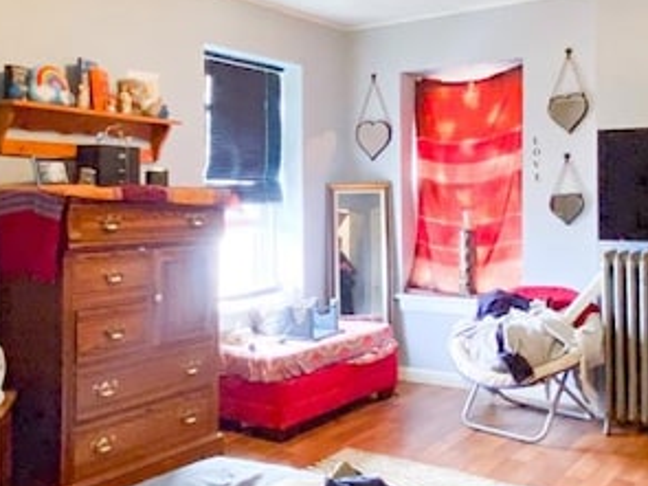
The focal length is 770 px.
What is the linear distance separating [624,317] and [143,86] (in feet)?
8.94

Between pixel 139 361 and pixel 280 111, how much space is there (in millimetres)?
2259

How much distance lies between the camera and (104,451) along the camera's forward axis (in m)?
3.22

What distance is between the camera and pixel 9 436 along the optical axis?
318cm

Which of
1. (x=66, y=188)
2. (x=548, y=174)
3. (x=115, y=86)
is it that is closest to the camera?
(x=66, y=188)

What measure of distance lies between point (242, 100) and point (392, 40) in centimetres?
118

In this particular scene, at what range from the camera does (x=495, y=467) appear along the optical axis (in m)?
3.59

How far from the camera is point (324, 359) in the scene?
4.31 m

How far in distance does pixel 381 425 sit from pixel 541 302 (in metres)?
1.13

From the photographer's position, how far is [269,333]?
4.66 metres

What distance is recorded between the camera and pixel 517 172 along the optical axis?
486cm

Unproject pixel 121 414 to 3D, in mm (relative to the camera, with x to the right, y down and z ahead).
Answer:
(-843, 717, 3291)

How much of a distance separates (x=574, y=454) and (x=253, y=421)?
1642 mm

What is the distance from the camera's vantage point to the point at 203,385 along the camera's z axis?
368 centimetres

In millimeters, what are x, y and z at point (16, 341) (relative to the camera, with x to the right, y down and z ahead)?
(-1267, 407, 3259)

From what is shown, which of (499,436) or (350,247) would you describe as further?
(350,247)

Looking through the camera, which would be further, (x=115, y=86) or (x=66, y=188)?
(x=115, y=86)

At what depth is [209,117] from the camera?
456 centimetres

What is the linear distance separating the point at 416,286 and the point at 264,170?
1.31 m

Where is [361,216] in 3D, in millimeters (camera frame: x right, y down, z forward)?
(263, -184, 5343)

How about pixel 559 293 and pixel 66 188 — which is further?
pixel 559 293

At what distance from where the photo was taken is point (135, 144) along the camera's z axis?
12.6 ft

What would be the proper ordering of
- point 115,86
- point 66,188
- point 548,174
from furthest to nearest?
point 548,174, point 115,86, point 66,188
